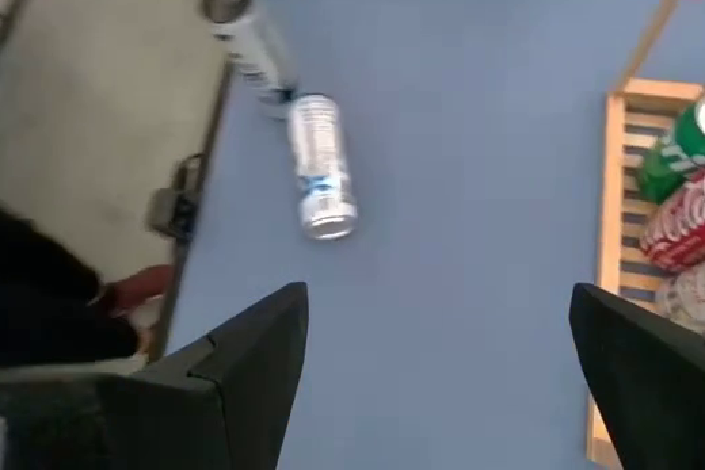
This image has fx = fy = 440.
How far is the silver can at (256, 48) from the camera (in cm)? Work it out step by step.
Real span ≈ 5.4 cm
Opposite edges: (231, 61), (279, 38)
Apparent span = √((279 - 231)² + (61 - 38)²) = 53 px
Distance = focal length × real span / apparent span = 440 × 5.4 / 53 = 44.8 cm
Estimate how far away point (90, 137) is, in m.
1.57
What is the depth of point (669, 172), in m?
0.41
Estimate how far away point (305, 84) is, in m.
0.56
